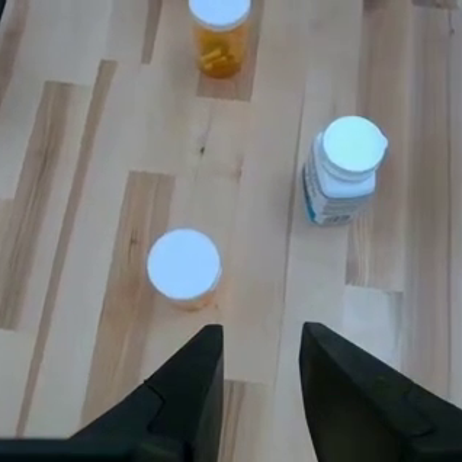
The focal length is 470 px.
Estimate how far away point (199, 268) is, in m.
0.291
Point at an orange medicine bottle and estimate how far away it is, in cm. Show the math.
Pixel: (227, 35)
Endpoints: (195, 39), (246, 39)
Size in pixels = 246 - 195 = 51 px
Physical size ≈ 4.0 cm
Depth = focal length × physical size / size in pixels = 470 × 4.0 / 51 = 36.9 cm
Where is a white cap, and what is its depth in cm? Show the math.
Pixel: (185, 262)
Endpoints: (147, 264), (220, 264)
Size in pixels = 220 - 147 = 73 px
Physical size ≈ 4.5 cm
Depth = focal length × physical size / size in pixels = 470 × 4.5 / 73 = 29.0 cm
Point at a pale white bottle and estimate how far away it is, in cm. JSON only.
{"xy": [349, 146], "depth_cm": 29.2}
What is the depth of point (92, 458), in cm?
3.5
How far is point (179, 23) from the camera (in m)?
0.419
